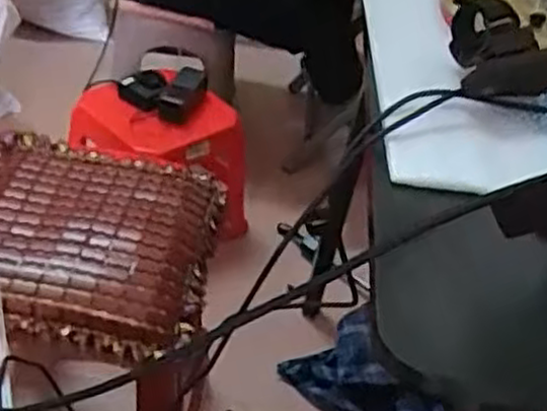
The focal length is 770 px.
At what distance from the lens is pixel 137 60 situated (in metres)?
2.011

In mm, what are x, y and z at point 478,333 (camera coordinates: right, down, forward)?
(139, 88, 541)

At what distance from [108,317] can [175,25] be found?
1.136m

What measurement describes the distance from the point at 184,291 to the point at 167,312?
3.2cm

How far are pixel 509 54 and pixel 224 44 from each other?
1351 mm

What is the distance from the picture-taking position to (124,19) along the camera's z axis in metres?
1.807

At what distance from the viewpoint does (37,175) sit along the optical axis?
972mm

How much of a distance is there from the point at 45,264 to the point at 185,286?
0.163 meters

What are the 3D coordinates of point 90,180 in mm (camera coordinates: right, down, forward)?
(-234, -32, 973)

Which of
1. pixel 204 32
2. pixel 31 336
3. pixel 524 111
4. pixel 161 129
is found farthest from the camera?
pixel 204 32

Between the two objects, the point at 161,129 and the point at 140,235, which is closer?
the point at 140,235

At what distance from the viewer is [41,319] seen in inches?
32.30

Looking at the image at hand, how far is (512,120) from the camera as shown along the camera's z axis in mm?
617

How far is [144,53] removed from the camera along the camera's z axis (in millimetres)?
1982

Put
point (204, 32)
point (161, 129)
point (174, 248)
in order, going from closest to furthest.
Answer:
point (174, 248) → point (161, 129) → point (204, 32)

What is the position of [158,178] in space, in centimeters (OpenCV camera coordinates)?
(-15.2, -3.5, 100.4)

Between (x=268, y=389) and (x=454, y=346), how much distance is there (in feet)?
2.797

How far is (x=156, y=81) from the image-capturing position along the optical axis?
58.91 inches

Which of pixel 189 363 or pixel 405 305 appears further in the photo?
pixel 189 363

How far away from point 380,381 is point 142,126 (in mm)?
625

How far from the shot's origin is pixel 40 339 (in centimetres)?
81.8

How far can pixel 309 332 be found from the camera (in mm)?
1473

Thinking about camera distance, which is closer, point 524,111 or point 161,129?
point 524,111
